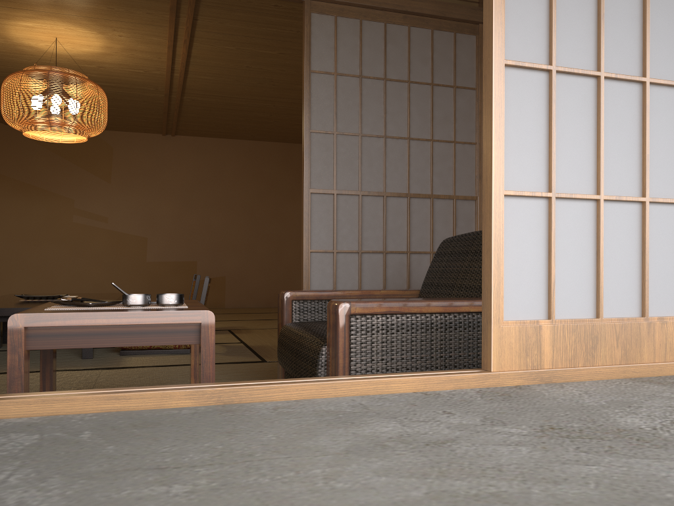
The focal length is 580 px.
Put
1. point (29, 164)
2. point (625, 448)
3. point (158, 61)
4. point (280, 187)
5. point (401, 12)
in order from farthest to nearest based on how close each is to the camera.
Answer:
1. point (280, 187)
2. point (29, 164)
3. point (158, 61)
4. point (401, 12)
5. point (625, 448)

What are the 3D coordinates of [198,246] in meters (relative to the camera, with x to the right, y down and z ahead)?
(-2.01, -0.27, 8.49)

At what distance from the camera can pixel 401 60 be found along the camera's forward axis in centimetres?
406

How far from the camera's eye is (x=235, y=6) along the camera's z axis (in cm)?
422

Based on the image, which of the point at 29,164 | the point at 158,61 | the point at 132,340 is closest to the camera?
the point at 132,340

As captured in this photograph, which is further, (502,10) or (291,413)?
(502,10)

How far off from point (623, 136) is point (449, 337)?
2346 mm

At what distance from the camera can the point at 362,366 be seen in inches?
66.9

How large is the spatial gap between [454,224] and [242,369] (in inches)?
59.9

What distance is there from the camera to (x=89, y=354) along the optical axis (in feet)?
12.8

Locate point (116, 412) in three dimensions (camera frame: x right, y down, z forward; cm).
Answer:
(-38, 26, 102)

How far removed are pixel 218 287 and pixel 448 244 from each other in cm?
649

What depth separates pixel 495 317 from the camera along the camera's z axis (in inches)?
49.7

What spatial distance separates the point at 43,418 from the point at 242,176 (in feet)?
26.0

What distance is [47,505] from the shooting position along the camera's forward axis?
0.62 meters

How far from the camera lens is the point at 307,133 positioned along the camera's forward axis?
9.36 feet

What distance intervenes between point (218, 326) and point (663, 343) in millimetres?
5072

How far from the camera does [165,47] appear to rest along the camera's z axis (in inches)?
198

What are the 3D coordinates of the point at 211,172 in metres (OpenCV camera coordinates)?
(-1.84, -1.35, 8.55)

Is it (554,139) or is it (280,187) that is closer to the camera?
(554,139)

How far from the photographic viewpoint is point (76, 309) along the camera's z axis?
1.67 metres

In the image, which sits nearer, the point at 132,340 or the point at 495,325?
the point at 495,325

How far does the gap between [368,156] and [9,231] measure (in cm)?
614
